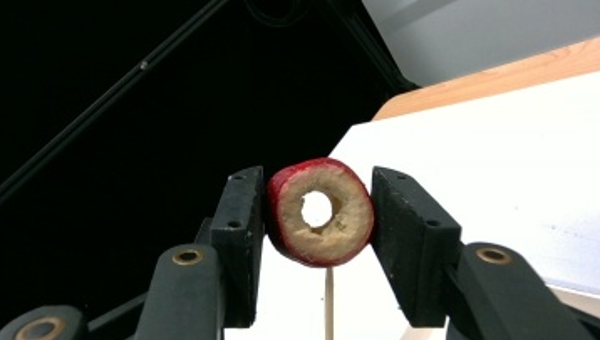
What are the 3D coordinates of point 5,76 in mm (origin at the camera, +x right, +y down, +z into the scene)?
(-829, -264, 990)

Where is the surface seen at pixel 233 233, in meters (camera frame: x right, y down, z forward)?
(-0.013, 0.012, 0.069)

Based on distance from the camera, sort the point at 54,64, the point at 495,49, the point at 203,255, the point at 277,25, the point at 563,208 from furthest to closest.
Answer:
the point at 495,49, the point at 277,25, the point at 54,64, the point at 563,208, the point at 203,255

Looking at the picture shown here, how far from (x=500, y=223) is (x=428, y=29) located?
1594mm

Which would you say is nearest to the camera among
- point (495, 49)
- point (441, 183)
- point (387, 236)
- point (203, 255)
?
point (203, 255)

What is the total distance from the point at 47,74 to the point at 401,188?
1.256m

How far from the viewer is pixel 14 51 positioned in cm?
100.0

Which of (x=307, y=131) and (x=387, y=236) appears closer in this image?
(x=387, y=236)

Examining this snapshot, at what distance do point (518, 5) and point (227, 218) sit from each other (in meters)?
1.682

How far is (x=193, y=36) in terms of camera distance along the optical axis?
1260mm

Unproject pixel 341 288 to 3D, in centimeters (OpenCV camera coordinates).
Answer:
(3.9, 11.4, 35.0)

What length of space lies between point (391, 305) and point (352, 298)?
0.144 feet

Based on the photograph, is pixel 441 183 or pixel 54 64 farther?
pixel 54 64

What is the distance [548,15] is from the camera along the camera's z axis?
53.73 inches

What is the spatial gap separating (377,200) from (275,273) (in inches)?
15.25

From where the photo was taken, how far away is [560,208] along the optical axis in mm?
255

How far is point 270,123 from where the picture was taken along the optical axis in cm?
141.1

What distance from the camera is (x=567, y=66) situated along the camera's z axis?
39.1cm

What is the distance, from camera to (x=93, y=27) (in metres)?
1.101

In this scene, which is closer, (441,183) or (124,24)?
(441,183)

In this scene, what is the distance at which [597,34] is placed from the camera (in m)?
1.319

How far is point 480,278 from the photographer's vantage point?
0.200ft

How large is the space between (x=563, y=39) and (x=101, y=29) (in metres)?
1.626
